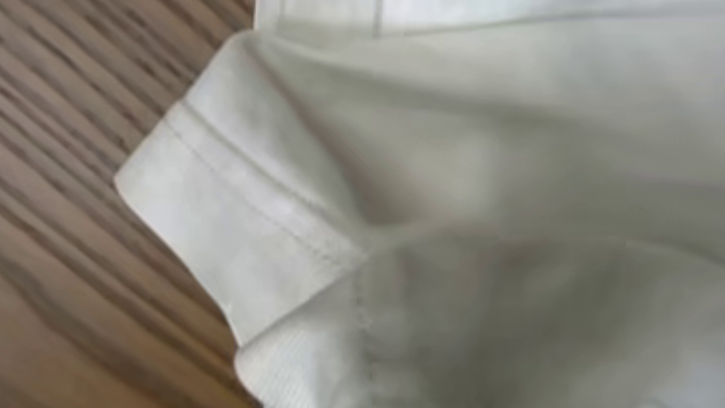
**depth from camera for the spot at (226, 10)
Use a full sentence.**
The z-distance from the camera to the spot at (226, 10) is 15.9 cm.

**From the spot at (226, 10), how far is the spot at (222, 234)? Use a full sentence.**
The spot at (222, 234) lies at a distance from the spot at (226, 10) of about 5.6 cm.

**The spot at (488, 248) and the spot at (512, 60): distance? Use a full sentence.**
In the real scene, the spot at (488, 248) and the spot at (512, 60) are separated by 4.5 cm, point to point.

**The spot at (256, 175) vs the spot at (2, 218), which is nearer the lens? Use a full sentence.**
Between the spot at (256, 175) and the spot at (2, 218), the one more in the foreground is the spot at (256, 175).

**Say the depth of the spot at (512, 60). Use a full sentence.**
The spot at (512, 60) lies at roughly 14.9 cm from the camera.

